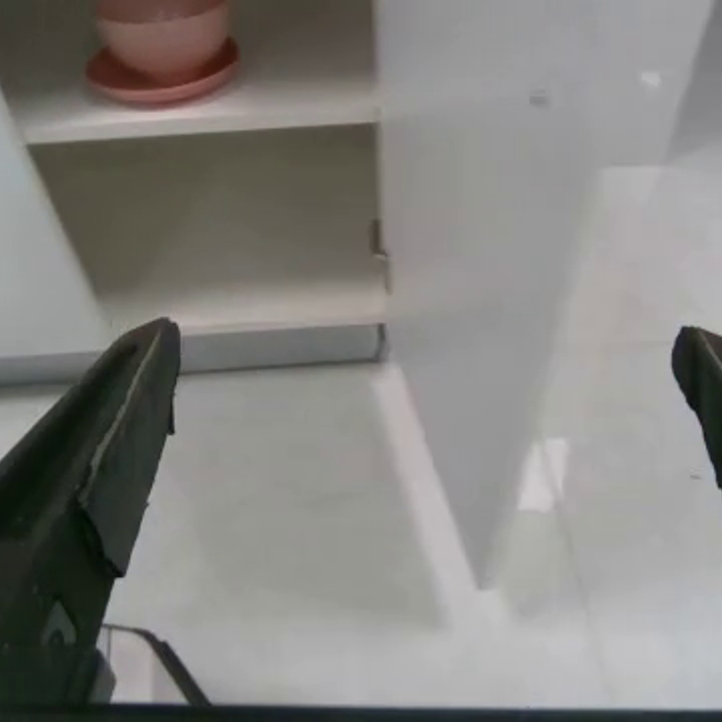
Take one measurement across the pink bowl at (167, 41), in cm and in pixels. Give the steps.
Real span ~ 12.3 cm
Opposite edges: (105, 41), (225, 41)
Span in pixels = 225 - 105 = 120 px
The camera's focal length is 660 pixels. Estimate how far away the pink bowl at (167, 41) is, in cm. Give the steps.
Depth = focal length * real span / span in pixels = 660 * 12.3 / 120 = 67.7 cm
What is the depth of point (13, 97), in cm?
70.3
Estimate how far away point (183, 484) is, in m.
0.87
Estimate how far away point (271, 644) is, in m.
0.72
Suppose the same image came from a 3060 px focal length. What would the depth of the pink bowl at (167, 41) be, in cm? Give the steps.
Depth = focal length * real span / span in pixels = 3060 * 12.3 / 120 = 313.6 cm
